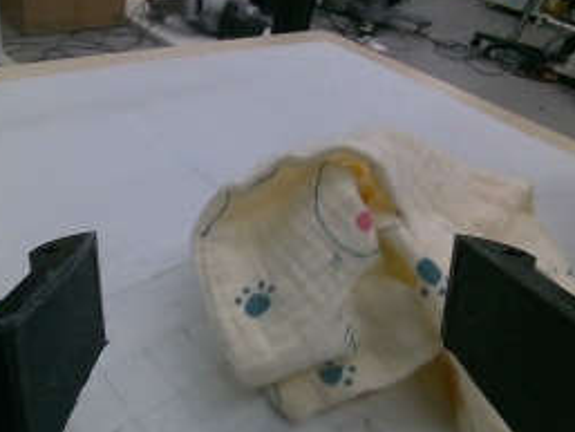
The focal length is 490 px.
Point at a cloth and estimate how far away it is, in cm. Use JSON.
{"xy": [323, 236], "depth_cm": 17.7}
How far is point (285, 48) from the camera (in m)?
0.535
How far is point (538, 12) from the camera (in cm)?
383.8
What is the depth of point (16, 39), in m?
2.120
